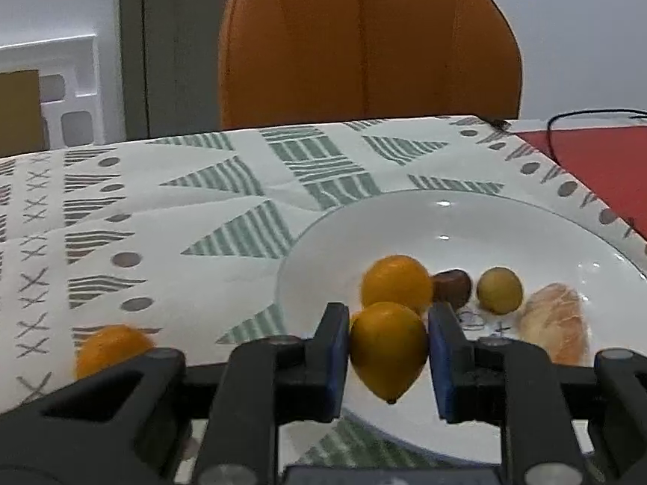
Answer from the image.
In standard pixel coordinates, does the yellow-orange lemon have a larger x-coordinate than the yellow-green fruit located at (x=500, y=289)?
no
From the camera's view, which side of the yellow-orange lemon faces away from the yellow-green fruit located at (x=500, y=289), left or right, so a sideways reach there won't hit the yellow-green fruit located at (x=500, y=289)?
left
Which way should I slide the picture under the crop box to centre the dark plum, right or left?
left
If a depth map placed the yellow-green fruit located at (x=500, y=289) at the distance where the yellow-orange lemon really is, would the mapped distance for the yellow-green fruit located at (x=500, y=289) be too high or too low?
too low
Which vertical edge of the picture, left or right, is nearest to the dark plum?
right
